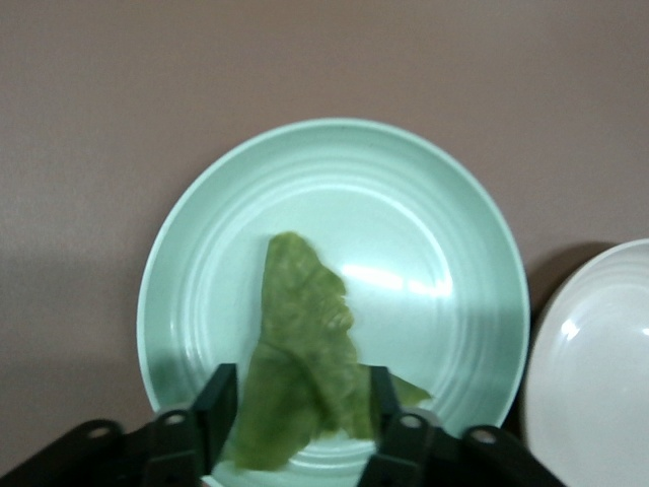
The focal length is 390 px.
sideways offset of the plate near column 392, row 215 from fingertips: right: 47 millimetres
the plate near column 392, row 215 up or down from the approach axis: up
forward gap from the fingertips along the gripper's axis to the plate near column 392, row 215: 65 millimetres
